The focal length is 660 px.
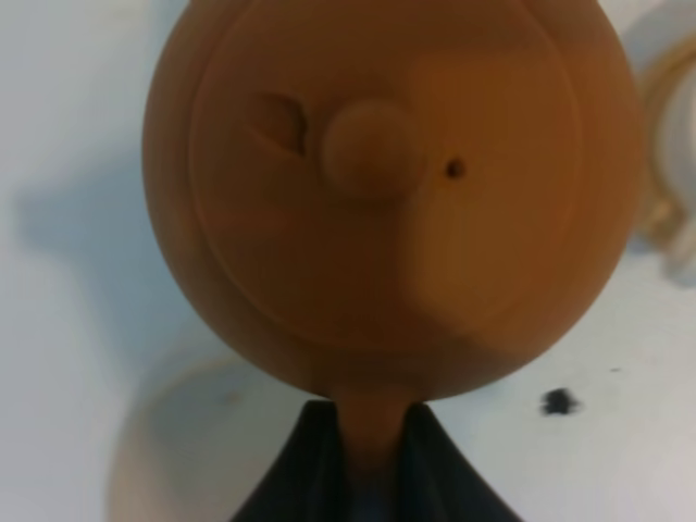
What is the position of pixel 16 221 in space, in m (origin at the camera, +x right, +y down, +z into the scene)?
(-0.125, -0.014, 0.253)

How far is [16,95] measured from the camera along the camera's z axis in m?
0.250

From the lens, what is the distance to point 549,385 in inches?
8.13

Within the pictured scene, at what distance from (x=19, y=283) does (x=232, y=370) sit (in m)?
0.093

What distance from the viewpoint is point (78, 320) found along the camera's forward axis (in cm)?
24.8

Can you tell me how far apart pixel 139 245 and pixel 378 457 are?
0.551 feet

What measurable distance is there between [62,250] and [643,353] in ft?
0.666

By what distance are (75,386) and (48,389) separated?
0.039ft

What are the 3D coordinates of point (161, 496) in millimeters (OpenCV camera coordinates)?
(-67, 86, 241)

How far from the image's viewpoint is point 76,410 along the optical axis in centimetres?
24.9

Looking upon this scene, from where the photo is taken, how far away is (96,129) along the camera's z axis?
24.3cm

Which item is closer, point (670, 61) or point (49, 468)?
point (670, 61)

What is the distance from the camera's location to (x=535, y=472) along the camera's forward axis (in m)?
0.208

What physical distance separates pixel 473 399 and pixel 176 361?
0.105 meters

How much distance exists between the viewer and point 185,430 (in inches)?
9.29

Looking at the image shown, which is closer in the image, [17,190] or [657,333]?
[657,333]

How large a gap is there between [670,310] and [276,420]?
0.422 feet

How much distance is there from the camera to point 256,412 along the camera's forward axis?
0.226 m

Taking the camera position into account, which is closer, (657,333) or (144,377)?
(657,333)

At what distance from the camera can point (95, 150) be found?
0.799 ft

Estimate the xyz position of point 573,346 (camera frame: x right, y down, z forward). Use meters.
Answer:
(0.069, 0.027, 0.204)
